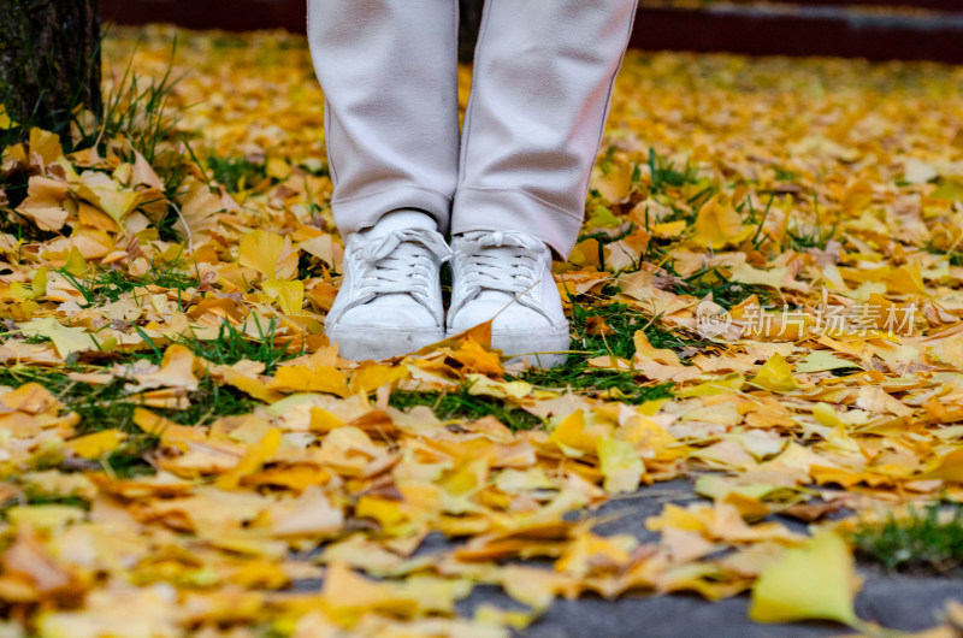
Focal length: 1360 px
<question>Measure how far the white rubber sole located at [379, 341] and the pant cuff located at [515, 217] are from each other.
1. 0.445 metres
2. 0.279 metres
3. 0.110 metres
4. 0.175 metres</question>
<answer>4. 0.175 metres</answer>
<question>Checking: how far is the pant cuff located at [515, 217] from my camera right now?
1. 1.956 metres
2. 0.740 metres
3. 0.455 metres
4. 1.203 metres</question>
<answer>4. 1.203 metres</answer>
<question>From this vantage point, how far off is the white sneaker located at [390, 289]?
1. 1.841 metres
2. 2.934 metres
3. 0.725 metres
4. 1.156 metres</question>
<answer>4. 1.156 metres</answer>
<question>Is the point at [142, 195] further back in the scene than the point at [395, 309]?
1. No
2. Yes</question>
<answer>2. Yes</answer>
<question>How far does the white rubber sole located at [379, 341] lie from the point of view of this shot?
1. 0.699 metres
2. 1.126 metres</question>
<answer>2. 1.126 metres</answer>
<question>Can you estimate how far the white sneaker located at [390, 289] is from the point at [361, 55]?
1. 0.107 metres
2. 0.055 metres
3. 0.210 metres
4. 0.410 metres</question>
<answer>3. 0.210 metres</answer>
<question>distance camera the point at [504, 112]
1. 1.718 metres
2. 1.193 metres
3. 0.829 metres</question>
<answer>2. 1.193 metres</answer>
